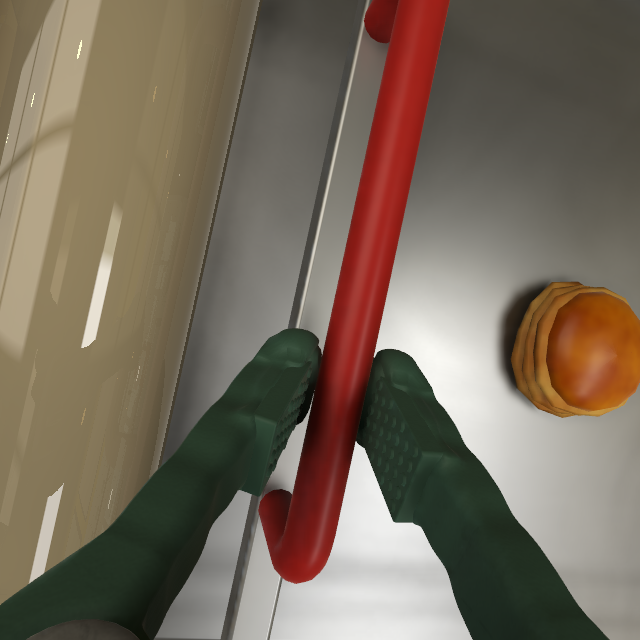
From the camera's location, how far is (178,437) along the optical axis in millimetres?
227

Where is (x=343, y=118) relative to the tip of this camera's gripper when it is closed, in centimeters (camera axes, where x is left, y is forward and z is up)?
(-0.4, 2.7, 9.1)

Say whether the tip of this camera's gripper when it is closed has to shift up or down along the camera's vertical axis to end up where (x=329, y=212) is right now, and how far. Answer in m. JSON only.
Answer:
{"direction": "up", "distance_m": 0.057}

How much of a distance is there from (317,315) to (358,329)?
47mm

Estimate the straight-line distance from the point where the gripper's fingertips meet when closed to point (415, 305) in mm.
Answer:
135

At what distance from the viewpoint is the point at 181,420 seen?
22.7 centimetres

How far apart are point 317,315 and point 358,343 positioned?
0.155 ft

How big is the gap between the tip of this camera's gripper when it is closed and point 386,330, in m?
0.124

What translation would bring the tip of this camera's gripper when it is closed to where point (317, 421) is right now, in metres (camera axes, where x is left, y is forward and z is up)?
(0.006, -0.016, -0.008)

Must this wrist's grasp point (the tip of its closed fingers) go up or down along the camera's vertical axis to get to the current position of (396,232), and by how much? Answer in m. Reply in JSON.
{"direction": "up", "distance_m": 0.042}

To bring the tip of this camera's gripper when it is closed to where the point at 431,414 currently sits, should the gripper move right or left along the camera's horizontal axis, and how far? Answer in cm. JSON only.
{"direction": "right", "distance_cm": 2.3}

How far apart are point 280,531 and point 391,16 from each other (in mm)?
169

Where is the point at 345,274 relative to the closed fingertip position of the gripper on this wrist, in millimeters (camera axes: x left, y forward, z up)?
(-2, -14, 31)

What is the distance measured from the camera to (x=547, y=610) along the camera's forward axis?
0.070m

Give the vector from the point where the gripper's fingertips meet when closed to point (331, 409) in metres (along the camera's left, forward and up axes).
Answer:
(0.002, -0.017, -0.005)

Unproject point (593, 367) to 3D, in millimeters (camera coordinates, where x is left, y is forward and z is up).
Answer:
(-149, 245, -26)

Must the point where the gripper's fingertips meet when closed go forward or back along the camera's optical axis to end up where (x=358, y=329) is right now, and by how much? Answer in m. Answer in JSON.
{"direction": "back", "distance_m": 0.017}

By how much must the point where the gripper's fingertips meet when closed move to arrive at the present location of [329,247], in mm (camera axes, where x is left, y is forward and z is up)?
(1, 28, 45)

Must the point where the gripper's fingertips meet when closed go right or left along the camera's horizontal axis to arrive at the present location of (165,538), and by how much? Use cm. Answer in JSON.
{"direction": "left", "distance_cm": 2.8}

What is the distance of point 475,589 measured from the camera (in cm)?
8.1
